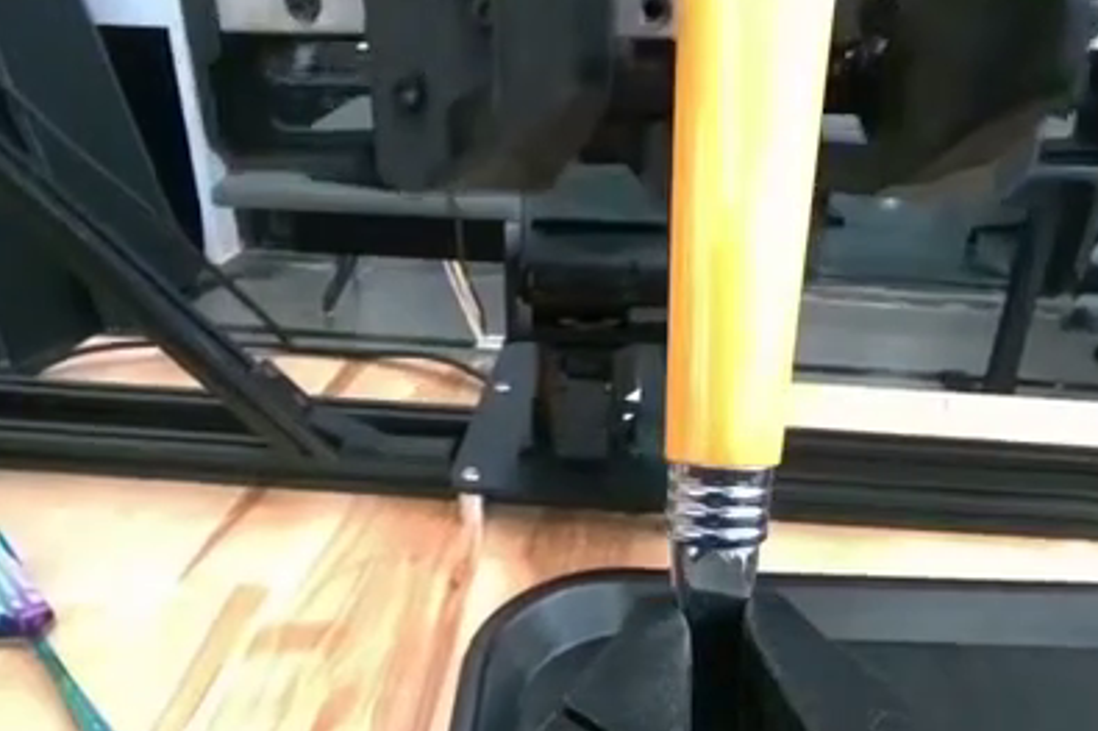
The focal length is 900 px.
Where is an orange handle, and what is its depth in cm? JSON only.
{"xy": [751, 18], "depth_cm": 8.4}
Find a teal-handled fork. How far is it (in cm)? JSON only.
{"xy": [9, 612], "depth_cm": 36.5}
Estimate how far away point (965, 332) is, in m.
3.086
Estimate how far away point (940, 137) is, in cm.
12.3
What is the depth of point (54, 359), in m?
0.578
